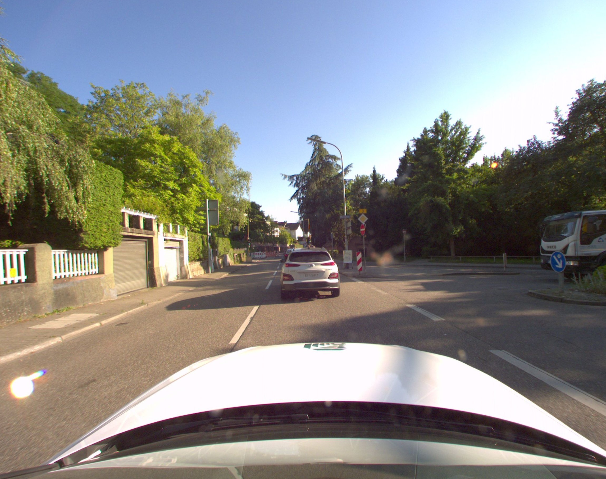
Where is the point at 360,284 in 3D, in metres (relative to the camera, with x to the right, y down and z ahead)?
(2.40, 1.81, 10.31)

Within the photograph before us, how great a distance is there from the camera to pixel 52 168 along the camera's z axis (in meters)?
6.34

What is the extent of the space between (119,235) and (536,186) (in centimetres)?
2545

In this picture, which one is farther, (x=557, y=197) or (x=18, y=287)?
(x=557, y=197)

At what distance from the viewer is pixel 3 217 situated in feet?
32.5

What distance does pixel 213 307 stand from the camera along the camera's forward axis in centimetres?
725

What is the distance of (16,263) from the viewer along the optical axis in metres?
6.80

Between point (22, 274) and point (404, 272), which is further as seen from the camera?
point (404, 272)

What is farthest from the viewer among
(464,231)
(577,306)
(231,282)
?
(464,231)

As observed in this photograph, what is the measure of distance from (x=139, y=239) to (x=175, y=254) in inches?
173

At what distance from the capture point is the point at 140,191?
1672 centimetres

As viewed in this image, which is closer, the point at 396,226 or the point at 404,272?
the point at 404,272

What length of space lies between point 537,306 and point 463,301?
62.0 inches

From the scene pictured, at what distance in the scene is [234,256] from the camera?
32742 millimetres

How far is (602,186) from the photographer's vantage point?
59.5 feet

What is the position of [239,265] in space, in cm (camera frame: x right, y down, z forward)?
(-714, 293, 2977)

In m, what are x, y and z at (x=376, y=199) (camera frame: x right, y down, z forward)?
(8.34, -4.42, 28.47)

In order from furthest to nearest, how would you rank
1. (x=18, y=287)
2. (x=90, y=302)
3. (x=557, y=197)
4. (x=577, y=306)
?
(x=557, y=197)
(x=90, y=302)
(x=18, y=287)
(x=577, y=306)

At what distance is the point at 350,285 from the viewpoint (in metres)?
10.1

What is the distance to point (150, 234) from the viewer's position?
41.0 ft

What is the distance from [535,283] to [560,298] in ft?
13.0

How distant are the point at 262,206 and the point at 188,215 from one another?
55422mm

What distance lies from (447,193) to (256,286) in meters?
18.2
